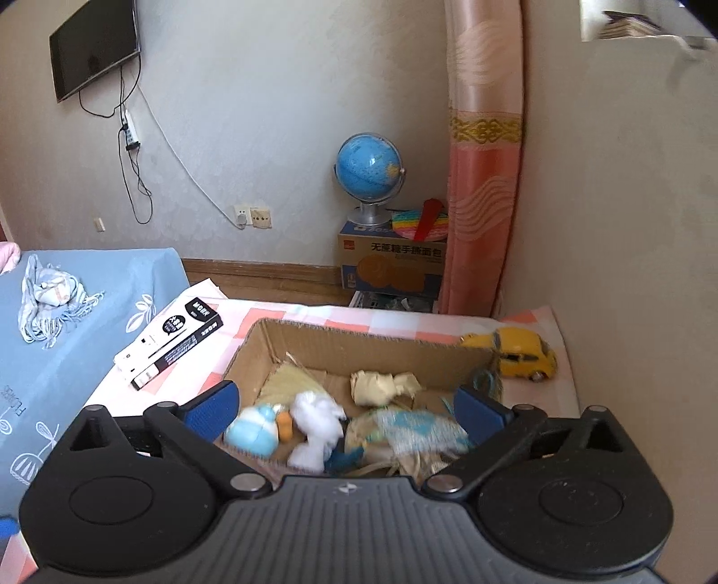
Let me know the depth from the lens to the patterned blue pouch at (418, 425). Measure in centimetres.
23.0 centimetres

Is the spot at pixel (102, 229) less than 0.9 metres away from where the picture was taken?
no

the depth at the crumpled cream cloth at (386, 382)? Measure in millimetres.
290 millimetres

